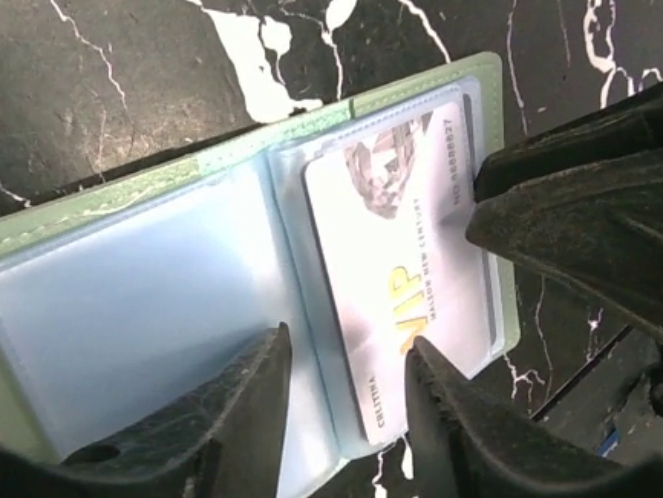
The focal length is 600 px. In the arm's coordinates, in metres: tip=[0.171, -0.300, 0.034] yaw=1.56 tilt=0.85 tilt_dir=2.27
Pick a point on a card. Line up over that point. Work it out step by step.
Card: pixel (391, 201)
Going straight down, the gripper lands at: (321, 337)
Gap right in the image ≈ 0.020 m
Gap up in the image ≈ 0.033 m
Image right, in the arm's axes = (cos(yaw), sin(yaw)) = (cos(1.56), sin(1.56)) = (0.011, 1.000)
Image up, in the arm's axes = (-sin(yaw), cos(yaw)) = (-1.000, 0.011)
Move = gap right * image right + gap up * image up = 0.020 * (0.011, 1.000) + 0.033 * (-1.000, 0.011) = (-0.033, 0.020) m
Target = tip + move = (0.171, -0.300) + (-0.033, 0.020) = (0.138, -0.280) m
Distance to move = sqrt((-0.033)^2 + 0.020^2) = 0.039 m
Lined up before the move (within 0.02 m)? 0.039 >= 0.02, so no
